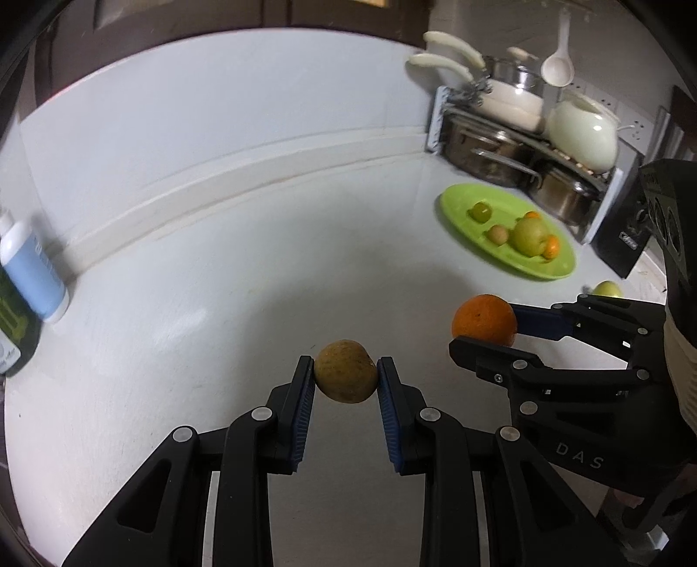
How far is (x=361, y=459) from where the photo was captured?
0.482ft

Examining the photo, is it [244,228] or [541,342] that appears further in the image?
[244,228]

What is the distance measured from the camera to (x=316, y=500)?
0.127 meters

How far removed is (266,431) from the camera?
7.0 centimetres

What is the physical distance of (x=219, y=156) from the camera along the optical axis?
1.025 ft

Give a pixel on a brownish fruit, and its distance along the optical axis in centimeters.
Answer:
[345,371], 10.2 centimeters

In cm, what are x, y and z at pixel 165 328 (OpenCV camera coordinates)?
(-16.1, 2.9, 20.1)

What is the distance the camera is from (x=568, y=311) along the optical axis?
4.68 inches

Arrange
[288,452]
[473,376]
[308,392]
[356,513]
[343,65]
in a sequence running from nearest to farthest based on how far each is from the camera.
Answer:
[288,452], [308,392], [356,513], [473,376], [343,65]

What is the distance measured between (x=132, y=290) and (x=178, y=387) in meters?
0.144

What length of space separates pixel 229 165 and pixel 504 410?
1.404ft

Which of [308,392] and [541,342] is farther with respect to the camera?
[541,342]

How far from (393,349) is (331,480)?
0.107 metres

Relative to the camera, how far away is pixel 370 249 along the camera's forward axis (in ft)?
0.921

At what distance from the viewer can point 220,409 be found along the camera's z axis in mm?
161

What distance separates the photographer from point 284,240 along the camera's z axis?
0.286 m

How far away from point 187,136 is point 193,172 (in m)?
0.053

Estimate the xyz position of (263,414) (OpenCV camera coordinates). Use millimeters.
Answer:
(-25, 36, 74)
